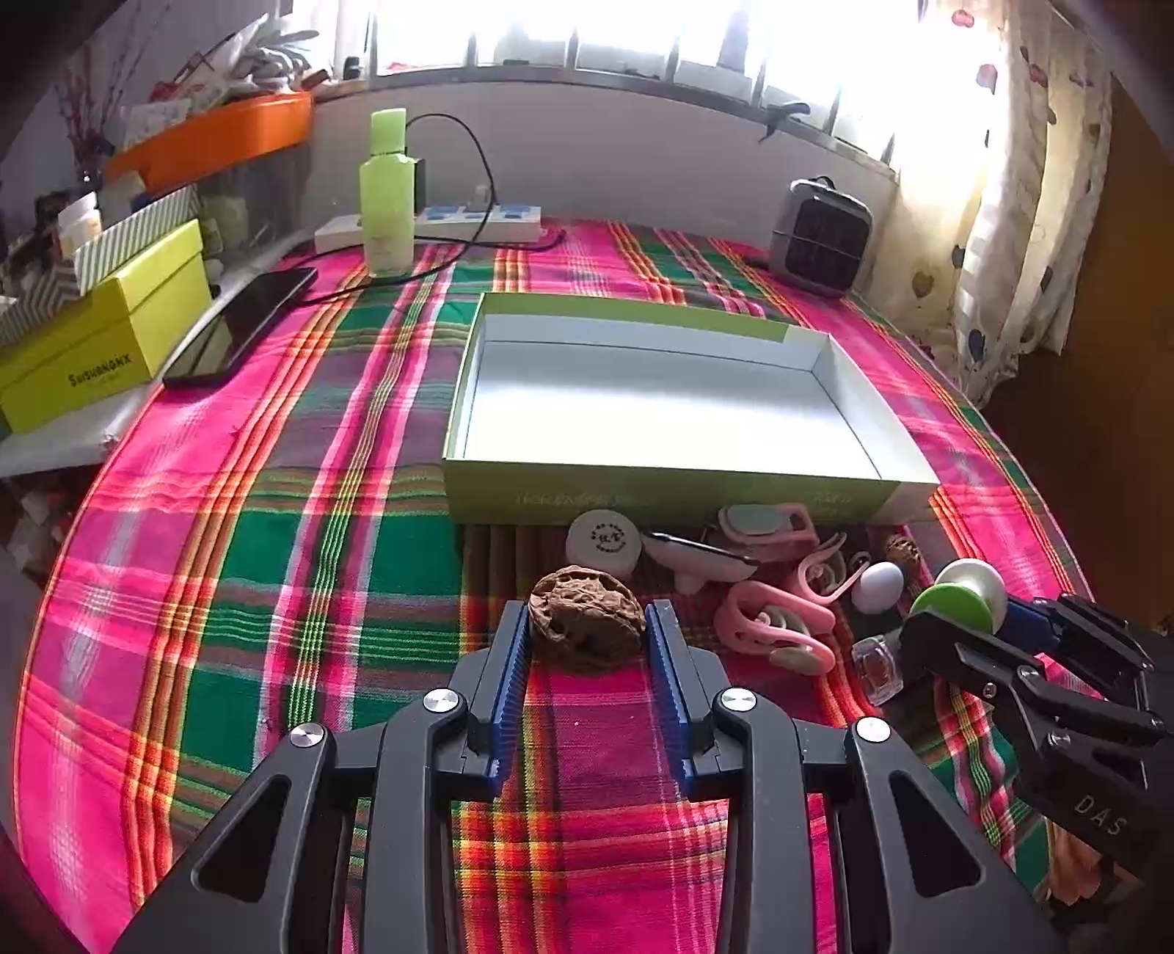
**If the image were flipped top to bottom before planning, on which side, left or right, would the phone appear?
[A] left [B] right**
[A] left

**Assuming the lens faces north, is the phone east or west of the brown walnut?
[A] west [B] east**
[A] west

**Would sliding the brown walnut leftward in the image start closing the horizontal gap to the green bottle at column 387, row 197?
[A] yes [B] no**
[A] yes

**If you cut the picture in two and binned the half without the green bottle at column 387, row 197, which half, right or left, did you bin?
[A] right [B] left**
[A] right

